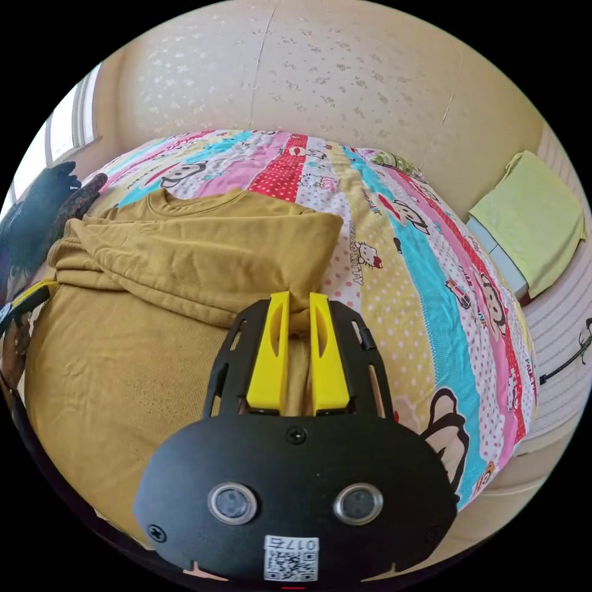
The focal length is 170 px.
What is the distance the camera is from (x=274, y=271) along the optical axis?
0.651ft

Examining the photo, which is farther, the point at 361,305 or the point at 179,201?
the point at 179,201

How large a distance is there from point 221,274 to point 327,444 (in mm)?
182

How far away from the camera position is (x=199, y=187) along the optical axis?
0.321 metres

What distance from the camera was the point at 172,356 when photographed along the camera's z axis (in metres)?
0.133

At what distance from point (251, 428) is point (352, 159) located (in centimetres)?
111.3

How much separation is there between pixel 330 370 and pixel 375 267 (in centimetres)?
23.3

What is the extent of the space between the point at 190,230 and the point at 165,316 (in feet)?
0.421

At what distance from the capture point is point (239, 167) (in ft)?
1.341

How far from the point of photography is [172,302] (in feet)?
0.508

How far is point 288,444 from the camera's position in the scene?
42 mm

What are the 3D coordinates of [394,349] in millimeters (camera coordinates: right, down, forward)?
(120, 59, 185)

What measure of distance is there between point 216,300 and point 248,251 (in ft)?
0.239

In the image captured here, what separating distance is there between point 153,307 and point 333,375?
0.654 ft

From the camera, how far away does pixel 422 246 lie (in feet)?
1.103

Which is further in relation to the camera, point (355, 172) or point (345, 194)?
point (355, 172)

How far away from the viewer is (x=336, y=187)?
0.388m

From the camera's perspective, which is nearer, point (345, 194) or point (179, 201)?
point (179, 201)

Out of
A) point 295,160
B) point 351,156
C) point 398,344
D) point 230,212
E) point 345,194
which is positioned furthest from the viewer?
point 351,156

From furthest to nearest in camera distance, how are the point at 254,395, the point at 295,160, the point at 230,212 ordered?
the point at 295,160 > the point at 230,212 > the point at 254,395

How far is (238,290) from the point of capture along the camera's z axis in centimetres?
18.0

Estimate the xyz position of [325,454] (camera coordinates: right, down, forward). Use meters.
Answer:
(0.009, 0.045, 0.039)

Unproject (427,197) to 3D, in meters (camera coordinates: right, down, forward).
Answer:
(0.683, -0.536, 0.644)
